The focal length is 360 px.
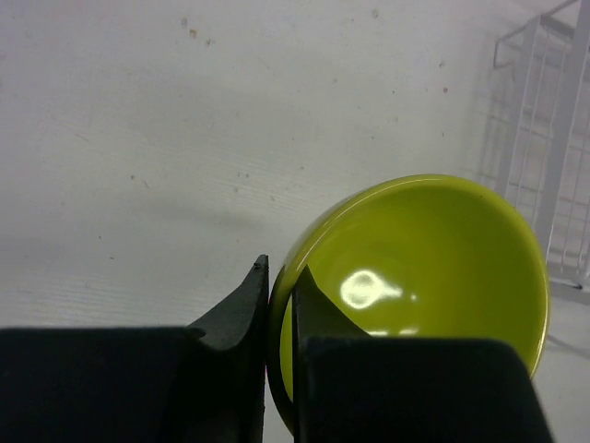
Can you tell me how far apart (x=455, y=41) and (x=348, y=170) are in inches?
7.62

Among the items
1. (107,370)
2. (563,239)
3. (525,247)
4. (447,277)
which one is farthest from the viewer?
(563,239)

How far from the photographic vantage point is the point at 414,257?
0.532ft

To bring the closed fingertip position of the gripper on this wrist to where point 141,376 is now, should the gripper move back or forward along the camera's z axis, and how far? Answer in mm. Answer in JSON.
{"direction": "back", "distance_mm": 111}

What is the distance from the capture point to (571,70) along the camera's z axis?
310mm

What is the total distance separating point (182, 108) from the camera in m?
0.303

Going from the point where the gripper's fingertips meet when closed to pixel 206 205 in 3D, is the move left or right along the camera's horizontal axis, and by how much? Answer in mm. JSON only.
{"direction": "left", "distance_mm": 73}

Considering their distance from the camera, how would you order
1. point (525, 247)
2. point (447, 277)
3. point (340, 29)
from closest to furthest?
point (525, 247)
point (447, 277)
point (340, 29)

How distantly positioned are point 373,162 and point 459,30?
18.1 centimetres

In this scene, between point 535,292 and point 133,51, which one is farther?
point 133,51

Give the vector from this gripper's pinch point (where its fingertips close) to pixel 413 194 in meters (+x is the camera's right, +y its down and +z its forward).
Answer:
(0.050, -0.036, -0.015)

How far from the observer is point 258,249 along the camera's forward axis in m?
0.328

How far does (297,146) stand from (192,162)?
9.6cm

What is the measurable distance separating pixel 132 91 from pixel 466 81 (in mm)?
339

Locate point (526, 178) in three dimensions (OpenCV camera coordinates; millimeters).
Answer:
(269, -55, 424)

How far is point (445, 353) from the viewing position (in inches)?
1.28

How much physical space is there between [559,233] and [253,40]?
16.67 inches

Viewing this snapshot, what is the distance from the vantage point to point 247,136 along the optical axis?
0.321m

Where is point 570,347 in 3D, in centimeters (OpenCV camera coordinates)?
(34.5, 15.8, 45.5)

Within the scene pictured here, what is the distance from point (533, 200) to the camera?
42.8 cm

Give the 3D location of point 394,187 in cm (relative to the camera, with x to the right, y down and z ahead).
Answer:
(3.0, -1.2, 11.5)

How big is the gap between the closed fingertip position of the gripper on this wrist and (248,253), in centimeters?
18.1

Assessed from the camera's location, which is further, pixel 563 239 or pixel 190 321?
pixel 563 239

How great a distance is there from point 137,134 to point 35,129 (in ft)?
0.238

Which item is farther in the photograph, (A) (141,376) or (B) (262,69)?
(B) (262,69)

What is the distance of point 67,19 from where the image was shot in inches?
10.86

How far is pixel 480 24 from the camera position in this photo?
0.396 meters
